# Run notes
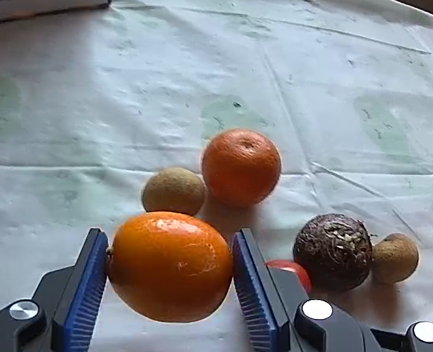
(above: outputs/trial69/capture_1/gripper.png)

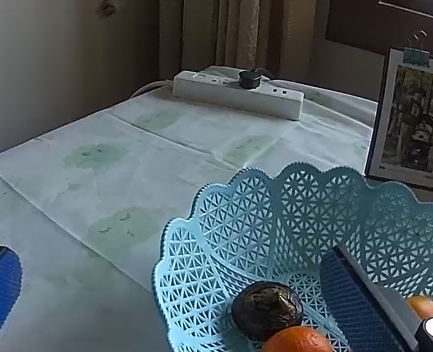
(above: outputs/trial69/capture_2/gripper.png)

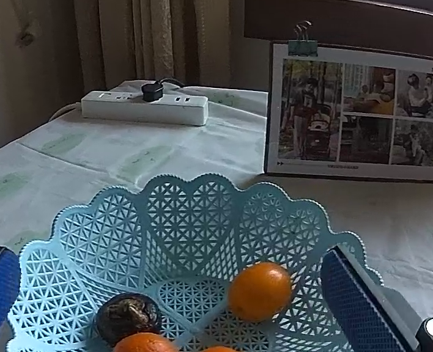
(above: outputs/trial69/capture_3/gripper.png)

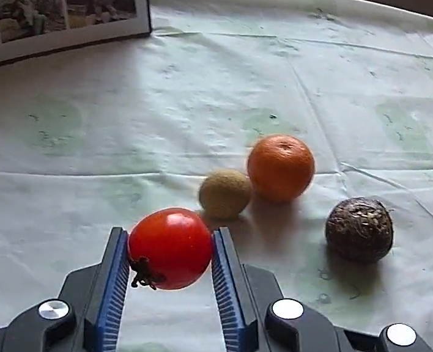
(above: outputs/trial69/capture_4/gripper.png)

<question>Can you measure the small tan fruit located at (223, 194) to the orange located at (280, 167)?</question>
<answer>Approximately 3.4 centimetres</answer>
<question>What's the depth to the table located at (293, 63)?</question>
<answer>Approximately 33.3 centimetres</answer>
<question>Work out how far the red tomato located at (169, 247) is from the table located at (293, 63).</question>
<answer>Approximately 27.1 centimetres</answer>
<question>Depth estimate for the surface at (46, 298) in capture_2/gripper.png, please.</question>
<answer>Approximately 21.3 centimetres</answer>
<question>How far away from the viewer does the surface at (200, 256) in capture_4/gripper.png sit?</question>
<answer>Approximately 11.1 centimetres</answer>
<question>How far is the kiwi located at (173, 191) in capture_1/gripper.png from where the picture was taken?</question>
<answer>Approximately 16.3 centimetres</answer>
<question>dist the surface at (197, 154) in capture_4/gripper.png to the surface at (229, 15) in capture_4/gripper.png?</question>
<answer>Approximately 22.6 centimetres</answer>
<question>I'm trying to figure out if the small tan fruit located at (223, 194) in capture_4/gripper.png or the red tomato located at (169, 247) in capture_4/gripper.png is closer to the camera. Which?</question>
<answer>The red tomato</answer>
